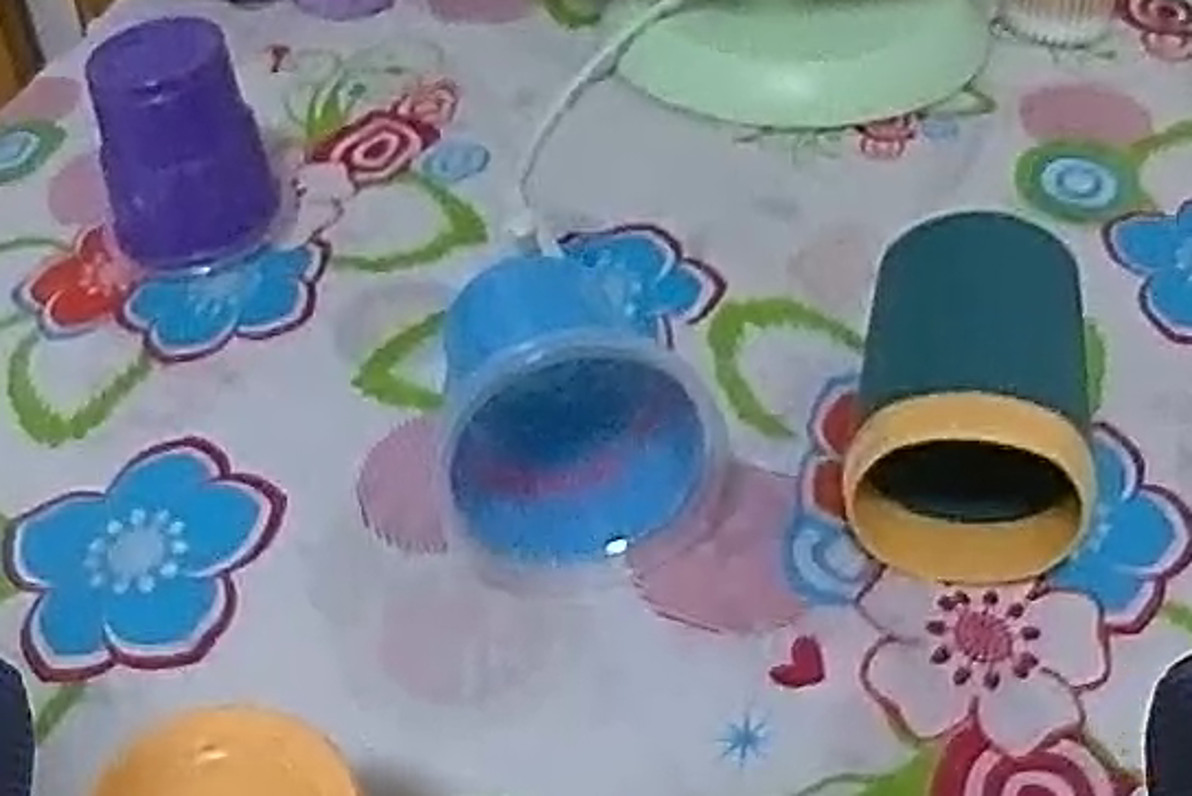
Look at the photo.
Q: Depth reading at the purple cup seen at (x=187, y=169) (m)? Answer in a sentence.
A: The distance between the lens and the purple cup seen at (x=187, y=169) is 0.467 meters.
Q: The purple cup seen at (x=187, y=169), length end to end (m)? Answer in a sentence.
A: The estimate for the length of the purple cup seen at (x=187, y=169) is 0.093 meters.
Q: The purple cup seen at (x=187, y=169): how wide (m)? Answer in a sentence.
A: The span of the purple cup seen at (x=187, y=169) from edge to edge is 0.059 meters.
